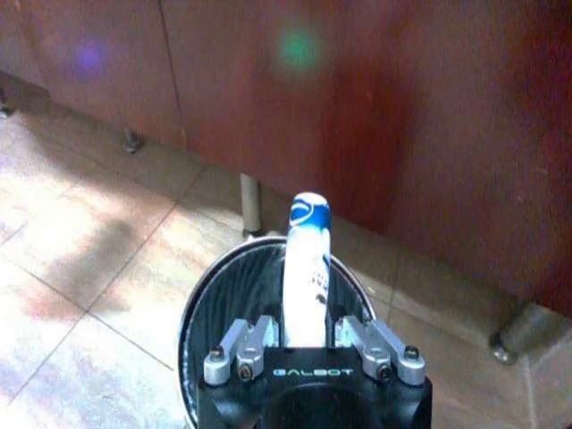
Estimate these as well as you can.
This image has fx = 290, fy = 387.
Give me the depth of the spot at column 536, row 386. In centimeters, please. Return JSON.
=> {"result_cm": 62.2}
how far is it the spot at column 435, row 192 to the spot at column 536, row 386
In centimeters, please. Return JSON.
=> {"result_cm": 44.3}
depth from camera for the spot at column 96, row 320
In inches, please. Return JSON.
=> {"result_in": 26.2}
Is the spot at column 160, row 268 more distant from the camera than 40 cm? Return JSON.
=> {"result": true}
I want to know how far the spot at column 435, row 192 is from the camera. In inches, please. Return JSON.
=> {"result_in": 18.9}
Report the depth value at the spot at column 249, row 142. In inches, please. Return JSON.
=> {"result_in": 23.0}
